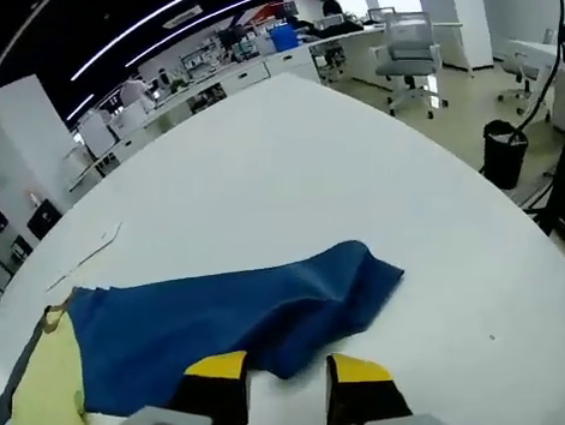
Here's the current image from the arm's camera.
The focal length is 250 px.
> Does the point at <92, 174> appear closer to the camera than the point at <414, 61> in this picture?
no
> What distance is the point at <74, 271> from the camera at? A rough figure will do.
The point at <74, 271> sits about 38 cm away.
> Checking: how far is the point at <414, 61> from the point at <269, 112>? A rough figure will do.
Looks like 203 cm.
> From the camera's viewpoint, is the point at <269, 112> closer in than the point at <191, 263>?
no
